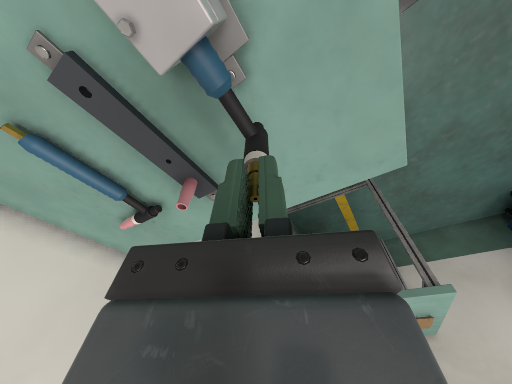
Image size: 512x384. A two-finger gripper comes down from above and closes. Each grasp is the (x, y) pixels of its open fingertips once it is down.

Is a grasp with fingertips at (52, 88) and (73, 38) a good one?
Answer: No

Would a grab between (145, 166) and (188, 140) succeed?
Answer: Yes

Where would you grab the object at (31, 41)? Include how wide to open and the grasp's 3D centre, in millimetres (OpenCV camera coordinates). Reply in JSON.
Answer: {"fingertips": [[131, 149], [163, 124]], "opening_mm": 64, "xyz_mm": [-135, -67, 224]}

